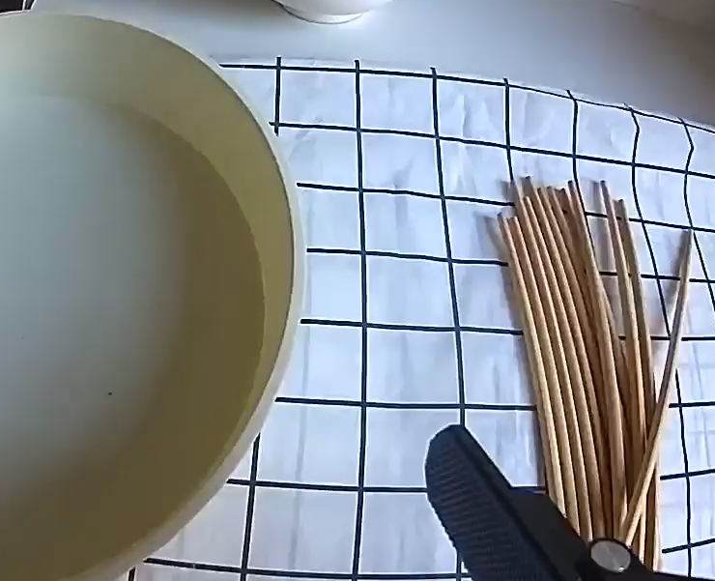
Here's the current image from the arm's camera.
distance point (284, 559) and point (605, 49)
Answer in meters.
Approximately 0.437 metres
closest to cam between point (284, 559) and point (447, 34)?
Point (284, 559)
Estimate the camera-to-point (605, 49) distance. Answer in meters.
Approximately 0.434 metres
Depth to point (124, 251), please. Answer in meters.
Approximately 0.256 metres
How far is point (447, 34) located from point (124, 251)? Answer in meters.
Approximately 0.286 metres
